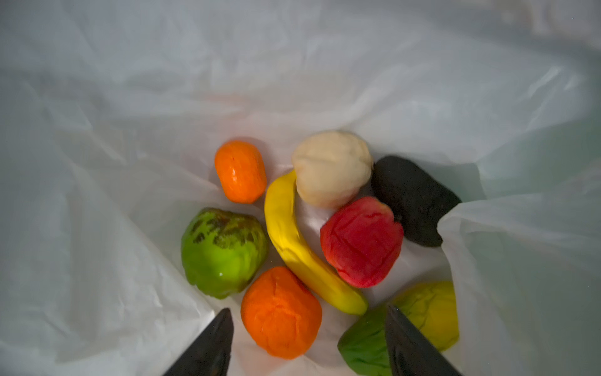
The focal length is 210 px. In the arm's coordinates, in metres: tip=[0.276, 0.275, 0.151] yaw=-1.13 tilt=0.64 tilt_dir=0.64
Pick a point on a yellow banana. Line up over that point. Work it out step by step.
Yellow banana: at (310, 268)
Where the gripper would land: (319, 269)
Offset right in the image ≈ -0.009 m
Offset up in the image ≈ 0.001 m
Image right, in the arm's axes = (cos(yaw), sin(yaw)) = (cos(-1.13), sin(-1.13)) = (0.427, -0.904)
Image up, in the arm's axes = (-sin(yaw), cos(yaw)) = (0.904, 0.427)
Move = offset right · image right + offset up · image up = -0.009 · (0.427, -0.904) + 0.001 · (0.904, 0.427) = (-0.003, 0.009) m
New position = tip + move = (0.276, 0.275) + (-0.003, 0.009) = (0.273, 0.284) m
Length of the move = √((-0.003)² + 0.009²) = 0.009 m
Lined up before moving (within 0.02 m)? 0.009 < 0.02, so yes
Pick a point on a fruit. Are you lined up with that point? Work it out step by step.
Fruit: at (224, 239)
Where the gripper would land: (319, 269)
Offset right in the image ≈ -0.084 m
Offset up in the image ≈ 0.029 m
Image right, in the arm's axes = (cos(yaw), sin(yaw)) = (cos(-1.13), sin(-1.13)) = (0.427, -0.904)
Image up, in the arm's axes = (-sin(yaw), cos(yaw)) = (0.904, 0.427)
Move = offset right · image right + offset up · image up = -0.084 · (0.427, -0.904) + 0.029 · (0.904, 0.427) = (-0.010, 0.088) m
New position = tip + move = (0.276, 0.275) + (-0.010, 0.088) = (0.266, 0.363) m
Length of the move = √((-0.010)² + 0.088²) = 0.089 m
Lined up (within 0.02 m)? 0.089 ≥ 0.02, so no
